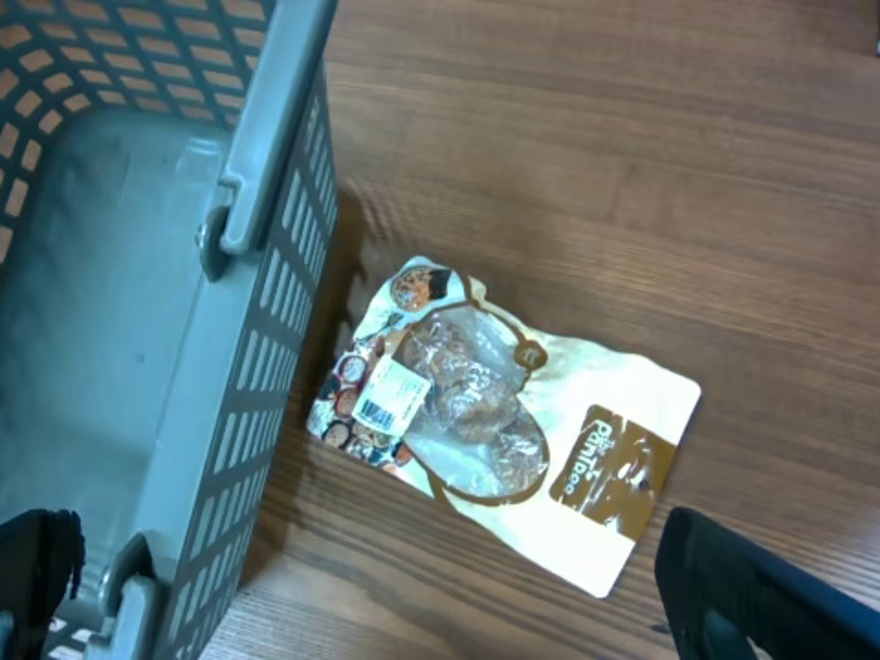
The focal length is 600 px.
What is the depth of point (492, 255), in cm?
43.8
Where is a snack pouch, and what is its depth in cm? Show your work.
Pixel: (527, 422)
Opposite edges: (356, 329), (657, 496)
Apparent size = sqrt((657 - 356)^2 + (496 - 329)^2) = 344 px
Actual size ≈ 22.8 cm
Distance = focal length * actual size / apparent size = 600 * 22.8 / 344 = 39.8 cm
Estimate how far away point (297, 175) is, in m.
0.259
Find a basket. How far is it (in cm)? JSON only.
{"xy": [37, 351], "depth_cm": 44.6}
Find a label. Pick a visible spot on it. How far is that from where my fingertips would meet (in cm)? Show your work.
Where the fingertips would meet: at (356, 542), depth ≈ 9.5 cm
Label: at (395, 391), depth ≈ 40.7 cm
Ahead = object depth - fingertip depth = 40.7 - 9.5 = 31.2 cm
Right of the fingertips ≈ 2.3 cm
Down from the fingertips ≈ 0.7 cm
Total distance = sqrt(ahead^2 + right^2 + down^2) = sqrt(31.2^2 + 2.3^2 + 0.7^2) = 31.3 cm
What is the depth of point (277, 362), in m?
0.320
